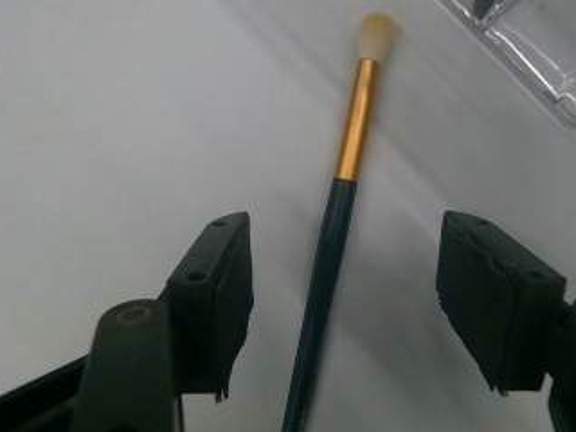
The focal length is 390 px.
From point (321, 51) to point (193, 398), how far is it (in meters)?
0.120

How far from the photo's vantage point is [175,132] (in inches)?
5.09

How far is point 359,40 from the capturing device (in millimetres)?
115

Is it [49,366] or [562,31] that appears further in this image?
[49,366]

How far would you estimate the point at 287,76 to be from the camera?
0.122 meters

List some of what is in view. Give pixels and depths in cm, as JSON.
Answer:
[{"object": "makeup brush", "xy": [353, 116], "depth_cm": 11.1}]

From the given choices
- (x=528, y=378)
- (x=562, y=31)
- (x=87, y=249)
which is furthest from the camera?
(x=87, y=249)

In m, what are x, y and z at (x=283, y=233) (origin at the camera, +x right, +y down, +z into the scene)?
(-0.001, 0.005, 0.125)

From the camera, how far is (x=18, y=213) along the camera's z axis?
0.141 meters

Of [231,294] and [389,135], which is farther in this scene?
[389,135]

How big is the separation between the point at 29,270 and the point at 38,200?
0.025 meters

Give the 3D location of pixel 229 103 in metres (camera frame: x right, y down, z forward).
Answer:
(-0.018, -0.036, 0.126)

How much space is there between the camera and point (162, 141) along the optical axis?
13.0 cm

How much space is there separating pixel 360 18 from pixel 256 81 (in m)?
0.037

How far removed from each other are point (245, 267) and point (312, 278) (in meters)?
0.034

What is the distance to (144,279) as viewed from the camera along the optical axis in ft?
0.441

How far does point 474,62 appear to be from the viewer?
0.364ft

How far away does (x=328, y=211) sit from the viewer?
11.6 centimetres
